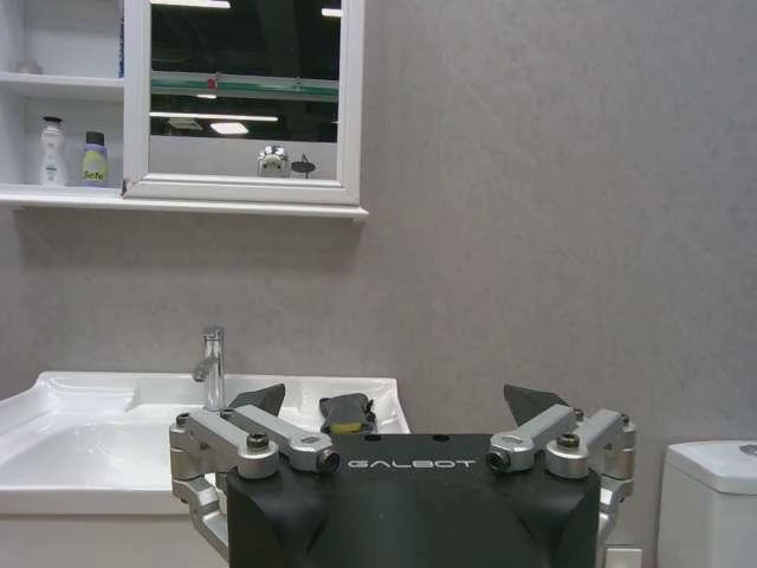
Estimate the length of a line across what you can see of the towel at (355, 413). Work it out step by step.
True span ≈ 10.4 cm
Edges: (323, 416), (374, 412)
Span in pixels = √((374 − 323)² + (416 − 412)²) = 51 px
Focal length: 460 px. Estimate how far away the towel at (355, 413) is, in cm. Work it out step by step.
Distance = focal length × true span ÷ span in pixels = 460 × 10.4 ÷ 51 = 93.8 cm
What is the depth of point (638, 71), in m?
1.067
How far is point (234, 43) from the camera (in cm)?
93.0
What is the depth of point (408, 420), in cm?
108.2
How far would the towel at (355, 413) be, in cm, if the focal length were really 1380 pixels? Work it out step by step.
Distance = focal length × true span ÷ span in pixels = 1380 × 10.4 ÷ 51 = 281.4 cm
